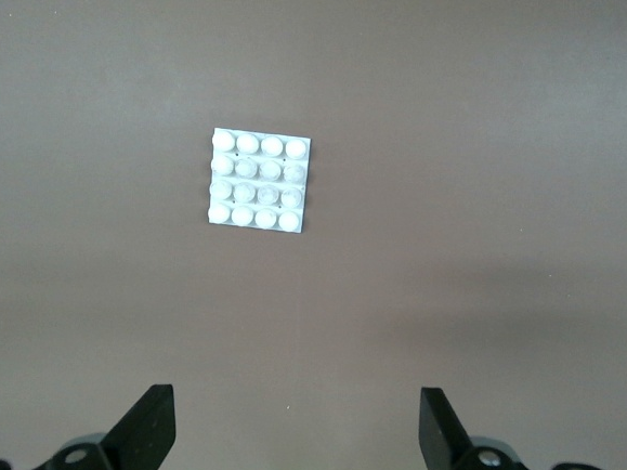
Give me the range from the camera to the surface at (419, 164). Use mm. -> 559 mm
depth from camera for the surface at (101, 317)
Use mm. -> 623 mm
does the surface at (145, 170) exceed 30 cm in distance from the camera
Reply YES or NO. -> YES
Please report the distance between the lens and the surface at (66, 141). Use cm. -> 58.3 cm
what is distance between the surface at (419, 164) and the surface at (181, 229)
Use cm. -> 34.0 cm
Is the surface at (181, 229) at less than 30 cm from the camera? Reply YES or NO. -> NO
